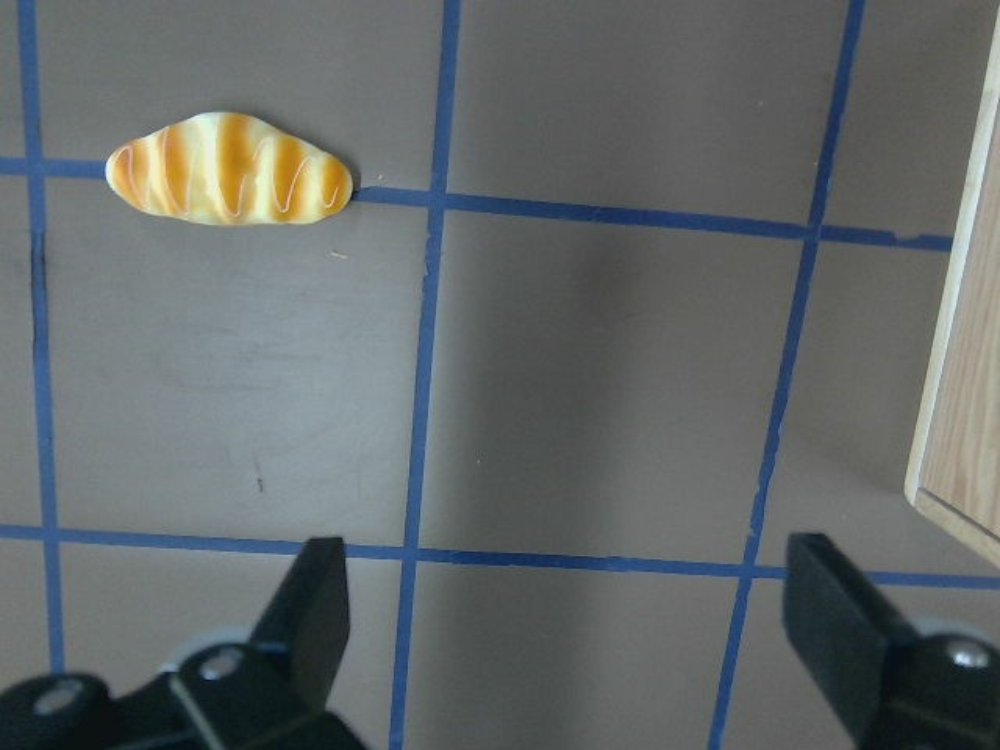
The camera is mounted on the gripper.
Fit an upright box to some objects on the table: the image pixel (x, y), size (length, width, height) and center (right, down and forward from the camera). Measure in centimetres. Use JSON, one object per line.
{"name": "bread roll", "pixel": [207, 167], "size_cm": [13.3, 6.0, 3.2], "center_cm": [-15.4, -11.7, 42.1]}

